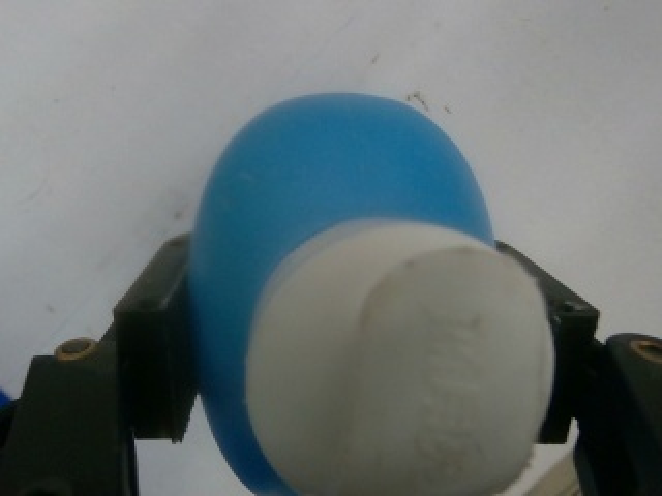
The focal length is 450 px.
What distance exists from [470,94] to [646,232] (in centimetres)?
14.6

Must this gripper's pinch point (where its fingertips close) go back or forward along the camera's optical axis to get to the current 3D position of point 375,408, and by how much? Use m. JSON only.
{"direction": "back", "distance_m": 0.055}

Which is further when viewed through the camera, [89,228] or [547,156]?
[547,156]

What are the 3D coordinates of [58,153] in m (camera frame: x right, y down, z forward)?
(-0.152, -0.053, 0.237)

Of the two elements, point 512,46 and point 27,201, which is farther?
point 512,46

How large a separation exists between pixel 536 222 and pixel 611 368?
230mm

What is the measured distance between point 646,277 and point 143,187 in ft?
1.045

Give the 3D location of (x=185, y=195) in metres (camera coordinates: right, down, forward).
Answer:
(-0.084, -0.030, 0.252)

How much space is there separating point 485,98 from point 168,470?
0.298m

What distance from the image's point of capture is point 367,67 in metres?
0.258

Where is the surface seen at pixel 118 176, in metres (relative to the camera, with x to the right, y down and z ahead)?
(-0.120, -0.041, 0.244)

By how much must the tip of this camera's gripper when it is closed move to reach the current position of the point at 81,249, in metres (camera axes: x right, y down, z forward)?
(-0.143, -0.007, 0.132)

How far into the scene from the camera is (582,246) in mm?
296

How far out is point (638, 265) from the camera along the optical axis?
11.96 inches

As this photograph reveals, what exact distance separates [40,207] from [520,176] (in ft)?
0.926

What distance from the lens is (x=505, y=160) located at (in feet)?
0.917

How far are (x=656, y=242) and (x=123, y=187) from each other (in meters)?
0.331

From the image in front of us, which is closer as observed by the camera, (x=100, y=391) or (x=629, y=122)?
(x=100, y=391)

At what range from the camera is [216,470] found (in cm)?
27.7

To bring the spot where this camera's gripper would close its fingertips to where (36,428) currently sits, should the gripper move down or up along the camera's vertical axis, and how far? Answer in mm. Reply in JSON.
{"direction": "down", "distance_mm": 16}

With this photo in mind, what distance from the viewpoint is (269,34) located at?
9.74 inches

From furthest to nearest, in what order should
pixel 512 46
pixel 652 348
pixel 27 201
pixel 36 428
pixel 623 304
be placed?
pixel 623 304 > pixel 512 46 > pixel 27 201 > pixel 652 348 > pixel 36 428

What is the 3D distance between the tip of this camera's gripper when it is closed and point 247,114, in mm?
167

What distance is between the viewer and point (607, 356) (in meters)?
0.078

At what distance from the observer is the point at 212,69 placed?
245 mm

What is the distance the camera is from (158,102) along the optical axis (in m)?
0.242

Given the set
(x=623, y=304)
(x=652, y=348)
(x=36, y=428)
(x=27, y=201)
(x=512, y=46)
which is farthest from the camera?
(x=623, y=304)
